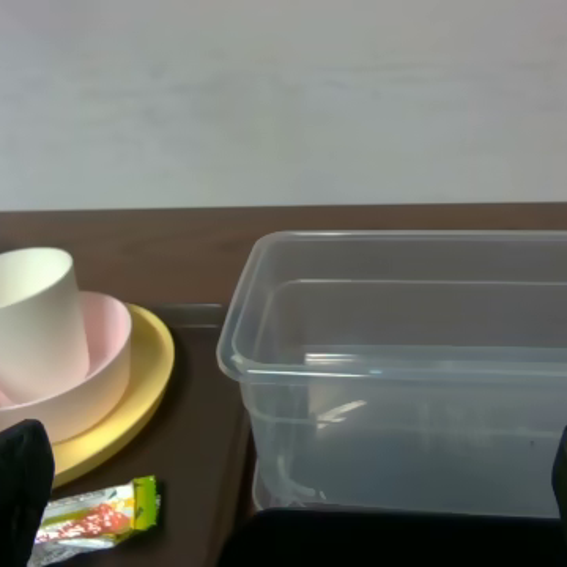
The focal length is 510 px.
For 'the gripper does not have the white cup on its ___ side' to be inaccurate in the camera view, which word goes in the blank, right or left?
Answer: left
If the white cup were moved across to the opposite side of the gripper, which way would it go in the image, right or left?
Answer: right
